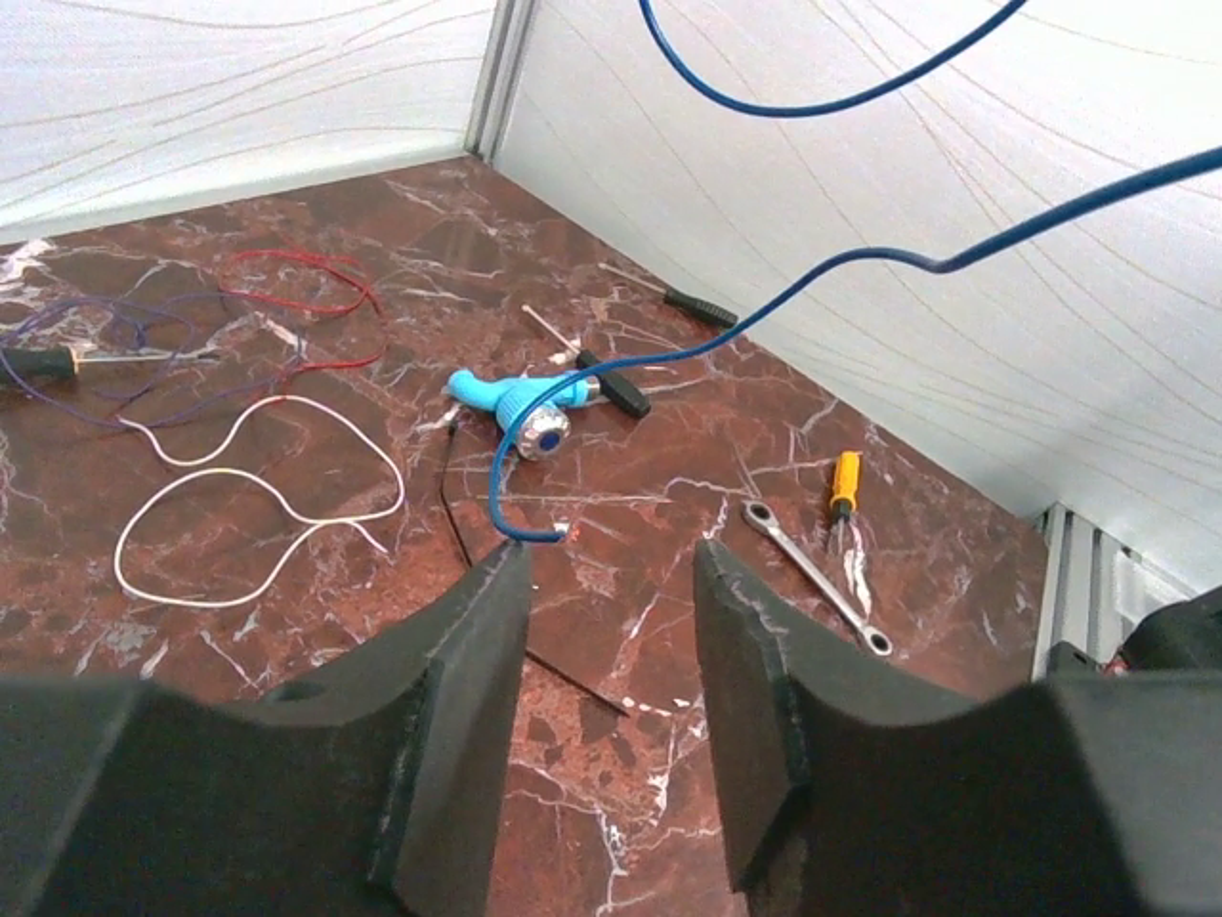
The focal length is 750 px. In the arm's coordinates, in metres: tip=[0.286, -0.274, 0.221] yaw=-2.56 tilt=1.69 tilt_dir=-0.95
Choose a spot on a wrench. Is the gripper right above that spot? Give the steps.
Wrench: pixel (757, 514)
Where the gripper would land: (398, 898)
Error right in the image ≈ 0.202 m
Error up in the image ≈ 0.273 m
Image right, in the arm's axes = (cos(yaw), sin(yaw)) = (cos(-2.56), sin(-2.56)) = (-0.836, -0.549)
Image up, in the arm's axes = (-sin(yaw), cos(yaw)) = (0.549, -0.836)
Move = error right * image right + error up * image up = 0.202 * (-0.836, -0.549) + 0.273 * (0.549, -0.836) = (-0.019, -0.339) m
New position = tip + move = (0.286, -0.274) + (-0.019, -0.339) = (0.267, -0.613) m
Length of the move = sqrt((-0.019)^2 + (-0.339)^2) = 0.340 m
Lined up (within 0.02 m)? 0.340 >= 0.02, so no
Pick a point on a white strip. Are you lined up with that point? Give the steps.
White strip: pixel (180, 463)
Where the gripper would land: (398, 898)
Error right in the image ≈ -0.158 m
Error up in the image ≈ 0.195 m
Image right, in the arm's axes = (cos(yaw), sin(yaw)) = (cos(-2.56), sin(-2.56)) = (-0.836, -0.549)
Image up, in the arm's axes = (-sin(yaw), cos(yaw)) = (0.549, -0.836)
Move = error right * image right + error up * image up = -0.158 * (-0.836, -0.549) + 0.195 * (0.549, -0.836) = (0.239, -0.076) m
New position = tip + move = (0.286, -0.274) + (0.239, -0.076) = (0.525, -0.350) m
Length of the move = sqrt(0.239^2 + (-0.076)^2) = 0.251 m
Lined up (within 0.02 m)? 0.251 >= 0.02, so no
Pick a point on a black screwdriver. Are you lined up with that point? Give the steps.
Black screwdriver: pixel (621, 392)
Where the gripper would land: (398, 898)
Error right in the image ≈ 0.093 m
Error up in the image ≈ 0.352 m
Image right, in the arm's axes = (cos(yaw), sin(yaw)) = (cos(-2.56), sin(-2.56)) = (-0.836, -0.549)
Image up, in the arm's axes = (-sin(yaw), cos(yaw)) = (0.549, -0.836)
Move = error right * image right + error up * image up = 0.093 * (-0.836, -0.549) + 0.352 * (0.549, -0.836) = (0.116, -0.345) m
New position = tip + move = (0.286, -0.274) + (0.116, -0.345) = (0.402, -0.619) m
Length of the move = sqrt(0.116^2 + (-0.345)^2) = 0.364 m
Lined up (within 0.02 m)? 0.364 >= 0.02, so no
